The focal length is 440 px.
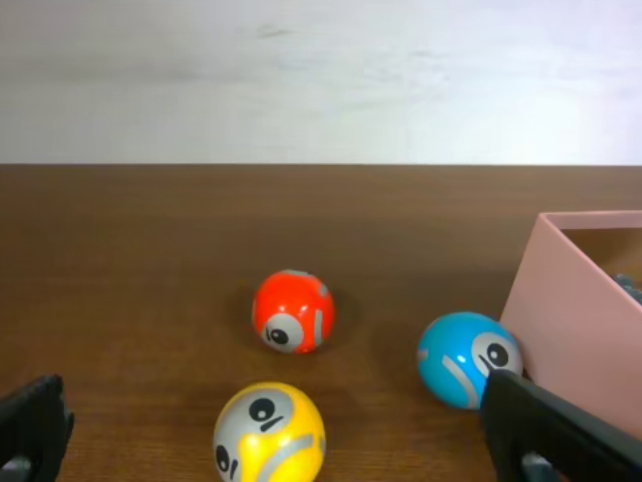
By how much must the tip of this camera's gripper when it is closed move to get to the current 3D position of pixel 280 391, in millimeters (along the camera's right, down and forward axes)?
(-11, 43, 125)

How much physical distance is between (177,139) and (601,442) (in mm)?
604

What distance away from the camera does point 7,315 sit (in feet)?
1.10

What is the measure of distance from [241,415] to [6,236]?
1.265 ft

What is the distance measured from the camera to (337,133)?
59.9 cm

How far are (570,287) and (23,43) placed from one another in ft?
2.11

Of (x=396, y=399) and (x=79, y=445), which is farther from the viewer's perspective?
(x=396, y=399)

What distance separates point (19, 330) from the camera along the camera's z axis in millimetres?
321

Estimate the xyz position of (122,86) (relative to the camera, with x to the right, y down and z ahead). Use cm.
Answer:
(-26.3, -20.5, 55.1)

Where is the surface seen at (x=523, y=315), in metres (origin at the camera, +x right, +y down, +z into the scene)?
(0.140, 0.052, 0.315)

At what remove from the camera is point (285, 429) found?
20.3 cm

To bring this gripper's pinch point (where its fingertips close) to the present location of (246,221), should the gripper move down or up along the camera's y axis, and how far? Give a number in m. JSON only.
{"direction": "up", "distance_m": 0.056}

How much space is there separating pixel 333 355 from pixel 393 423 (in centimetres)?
6.5

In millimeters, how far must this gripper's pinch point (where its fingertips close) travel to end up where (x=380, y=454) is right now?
191

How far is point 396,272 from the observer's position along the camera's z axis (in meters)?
0.41

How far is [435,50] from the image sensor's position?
1.801ft

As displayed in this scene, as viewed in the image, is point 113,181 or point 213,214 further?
point 113,181

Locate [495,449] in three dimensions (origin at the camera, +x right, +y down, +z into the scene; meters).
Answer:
(0.036, 0.044, 0.094)

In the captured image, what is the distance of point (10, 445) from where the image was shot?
7.0 cm

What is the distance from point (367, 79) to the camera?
56.4cm

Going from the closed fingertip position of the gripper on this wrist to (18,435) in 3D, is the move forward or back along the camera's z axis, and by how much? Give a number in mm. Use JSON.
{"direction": "back", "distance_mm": 23}

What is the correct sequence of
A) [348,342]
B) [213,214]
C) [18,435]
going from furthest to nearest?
1. [213,214]
2. [348,342]
3. [18,435]

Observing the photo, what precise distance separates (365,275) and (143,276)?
0.20 meters

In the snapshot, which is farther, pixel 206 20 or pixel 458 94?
pixel 458 94

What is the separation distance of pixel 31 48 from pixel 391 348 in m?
0.57

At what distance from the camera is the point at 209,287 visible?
0.38 metres

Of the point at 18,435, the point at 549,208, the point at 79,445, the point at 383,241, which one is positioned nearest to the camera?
the point at 18,435
